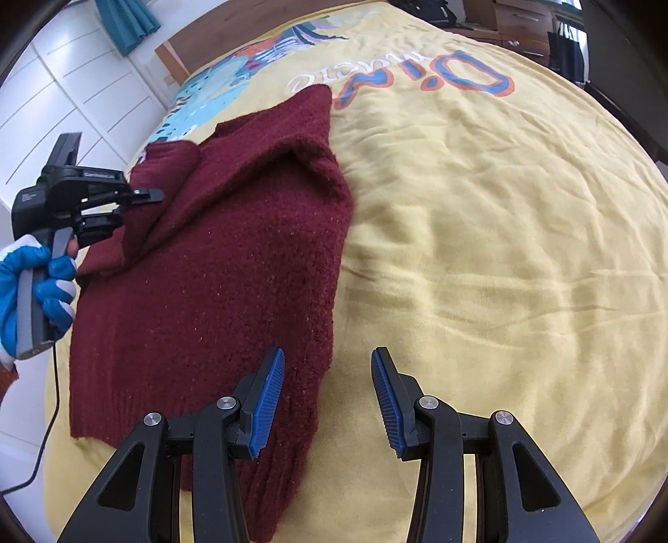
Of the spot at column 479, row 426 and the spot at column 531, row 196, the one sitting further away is the spot at column 531, row 196.
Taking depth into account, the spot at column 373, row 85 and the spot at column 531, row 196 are 248 mm apart.
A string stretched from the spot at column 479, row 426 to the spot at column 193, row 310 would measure 190 mm.
